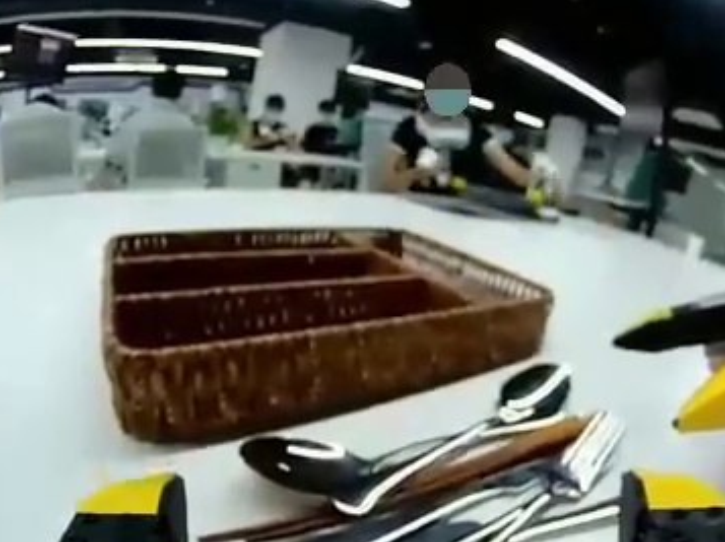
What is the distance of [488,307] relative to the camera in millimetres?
301

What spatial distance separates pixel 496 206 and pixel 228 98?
3.55m

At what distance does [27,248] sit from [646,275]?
1112 millimetres

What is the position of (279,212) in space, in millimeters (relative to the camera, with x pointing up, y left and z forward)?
(118, 165, 843)

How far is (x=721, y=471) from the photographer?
19.2cm

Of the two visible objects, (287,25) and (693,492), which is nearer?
(693,492)

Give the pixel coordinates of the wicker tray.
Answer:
(305, 323)

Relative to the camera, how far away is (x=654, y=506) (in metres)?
0.07

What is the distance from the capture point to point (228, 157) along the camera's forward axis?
7.695 ft

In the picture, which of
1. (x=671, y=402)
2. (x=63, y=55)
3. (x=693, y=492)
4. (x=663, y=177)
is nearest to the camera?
(x=693, y=492)

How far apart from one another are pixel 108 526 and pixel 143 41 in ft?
15.63

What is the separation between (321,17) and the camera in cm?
365.3

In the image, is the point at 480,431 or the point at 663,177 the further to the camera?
the point at 663,177

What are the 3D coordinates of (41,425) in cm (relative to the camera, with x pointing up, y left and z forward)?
(-8.2, 18.0, 17.9)

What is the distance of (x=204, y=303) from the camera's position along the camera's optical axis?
0.28 metres

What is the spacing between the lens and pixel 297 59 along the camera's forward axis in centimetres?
376.6

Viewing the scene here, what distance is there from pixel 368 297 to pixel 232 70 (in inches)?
171.81

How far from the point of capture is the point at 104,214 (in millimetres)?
686
